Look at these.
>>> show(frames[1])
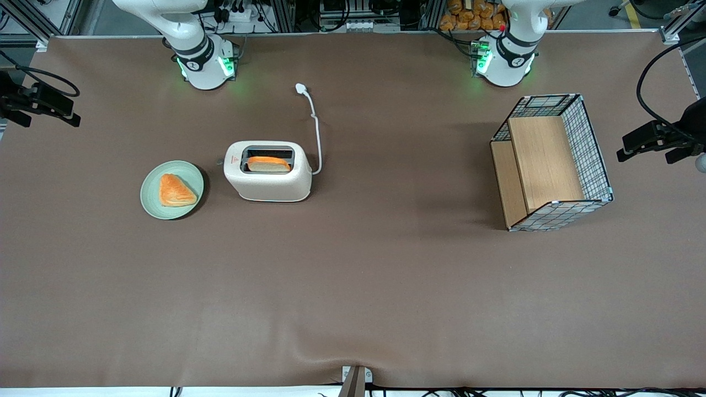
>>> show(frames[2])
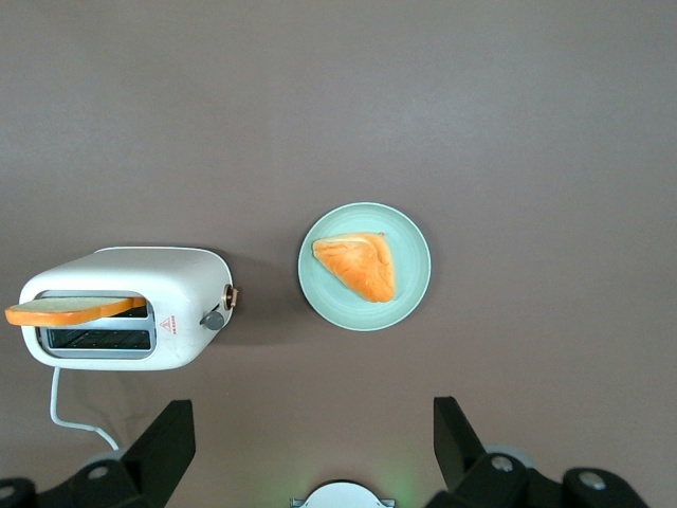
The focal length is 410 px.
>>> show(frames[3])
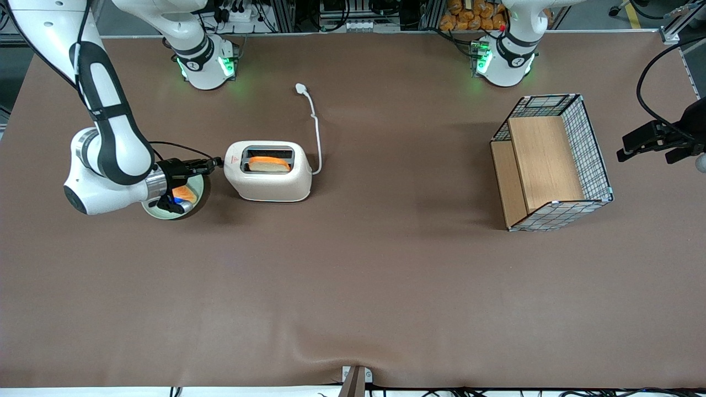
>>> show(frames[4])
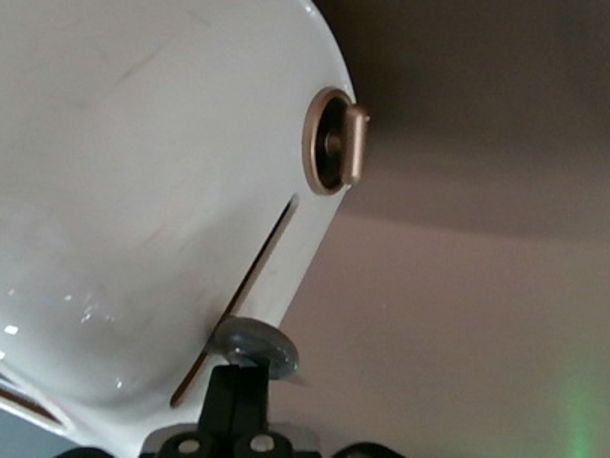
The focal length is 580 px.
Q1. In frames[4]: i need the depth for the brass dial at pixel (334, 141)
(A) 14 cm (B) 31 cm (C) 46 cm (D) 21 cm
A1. (D) 21 cm

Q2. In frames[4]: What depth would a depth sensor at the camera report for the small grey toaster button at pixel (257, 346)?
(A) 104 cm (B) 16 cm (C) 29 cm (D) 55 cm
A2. (B) 16 cm

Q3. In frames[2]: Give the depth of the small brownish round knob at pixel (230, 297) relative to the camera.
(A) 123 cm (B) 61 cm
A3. (B) 61 cm

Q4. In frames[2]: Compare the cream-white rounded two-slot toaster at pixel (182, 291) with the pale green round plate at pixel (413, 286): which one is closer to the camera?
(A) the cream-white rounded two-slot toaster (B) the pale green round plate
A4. (A) the cream-white rounded two-slot toaster

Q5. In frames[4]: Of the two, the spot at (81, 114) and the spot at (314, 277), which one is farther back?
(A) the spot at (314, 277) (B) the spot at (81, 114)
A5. (A) the spot at (314, 277)

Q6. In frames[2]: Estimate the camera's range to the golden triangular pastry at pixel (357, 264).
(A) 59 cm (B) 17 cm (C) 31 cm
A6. (A) 59 cm

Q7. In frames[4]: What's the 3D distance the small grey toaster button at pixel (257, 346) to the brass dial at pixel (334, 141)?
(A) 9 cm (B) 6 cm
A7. (A) 9 cm

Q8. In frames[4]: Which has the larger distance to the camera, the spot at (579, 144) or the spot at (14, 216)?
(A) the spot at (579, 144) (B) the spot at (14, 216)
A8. (A) the spot at (579, 144)

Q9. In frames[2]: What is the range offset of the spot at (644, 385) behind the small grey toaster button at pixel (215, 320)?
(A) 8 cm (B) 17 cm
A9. (B) 17 cm

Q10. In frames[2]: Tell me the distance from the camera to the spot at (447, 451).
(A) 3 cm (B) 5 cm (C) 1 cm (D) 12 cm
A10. (D) 12 cm

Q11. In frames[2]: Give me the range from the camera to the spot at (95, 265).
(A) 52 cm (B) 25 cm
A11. (A) 52 cm

